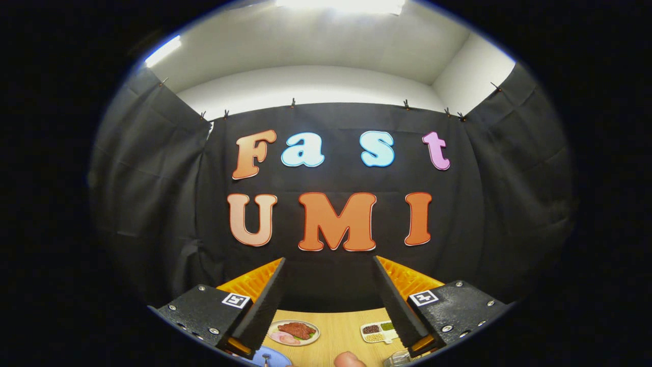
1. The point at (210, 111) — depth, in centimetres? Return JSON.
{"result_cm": 94}
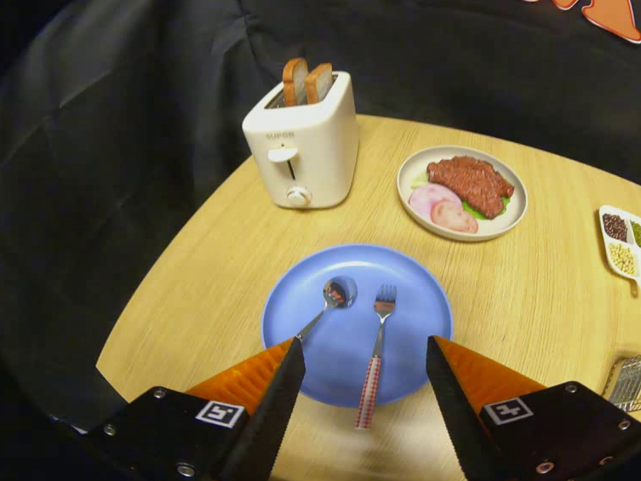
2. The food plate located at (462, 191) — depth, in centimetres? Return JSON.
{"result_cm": 36}
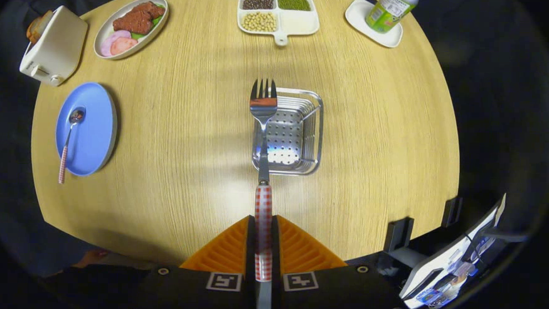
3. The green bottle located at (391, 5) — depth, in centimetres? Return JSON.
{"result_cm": 22}
